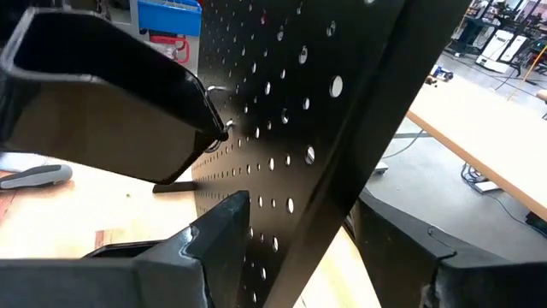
The spot at (x=497, y=183) has a depth from the camera of 26.4 inches.
The spot at (x=97, y=147) has a depth from the camera of 6.2 inches.
The spot at (x=529, y=251) has a depth from the camera of 70.1 inches.
The spot at (x=423, y=92) has a depth from the camera of 41.6 inches.
The spot at (x=344, y=121) has a depth from the camera of 3.2 inches.
The spot at (x=338, y=111) has a depth from the camera of 3.3 inches.
The range from the camera to the spot at (x=74, y=198) is 15.6 inches.
